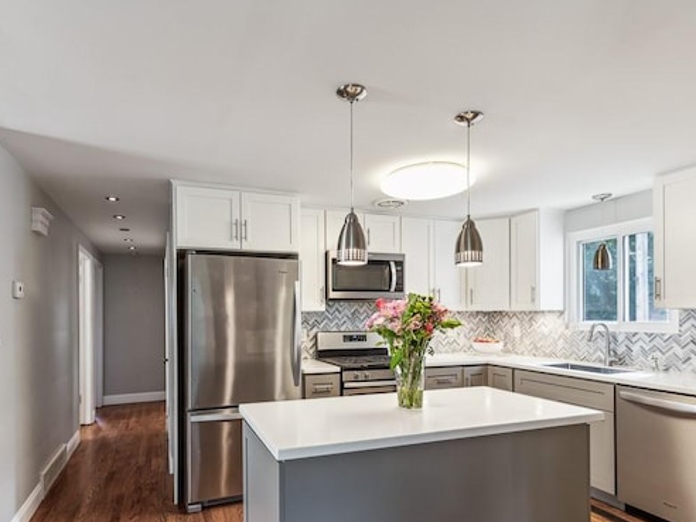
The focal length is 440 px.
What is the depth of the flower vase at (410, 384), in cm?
188.3
